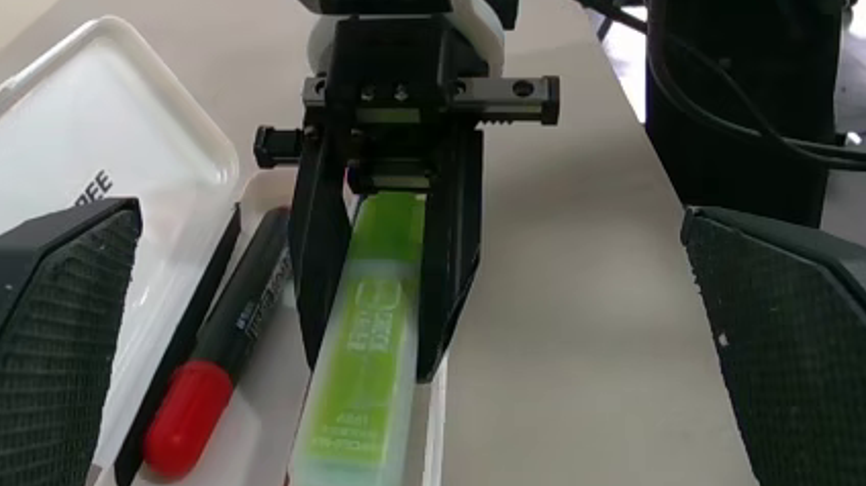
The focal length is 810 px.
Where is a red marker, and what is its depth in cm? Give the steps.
Pixel: (203, 386)
Endpoints: (201, 331), (249, 355)
Size in pixels = √((249 - 201)² + (355 - 331)²) = 54 px
Actual size ≈ 1.8 cm
Distance = focal length · actual size / size in pixels = 810 · 1.8 / 54 = 27.0 cm
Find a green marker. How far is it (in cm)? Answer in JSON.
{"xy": [348, 454], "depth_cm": 18.6}
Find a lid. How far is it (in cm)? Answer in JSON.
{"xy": [94, 121], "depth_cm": 27.4}
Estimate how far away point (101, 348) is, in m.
0.088
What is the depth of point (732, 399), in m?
0.092
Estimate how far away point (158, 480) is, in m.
0.233
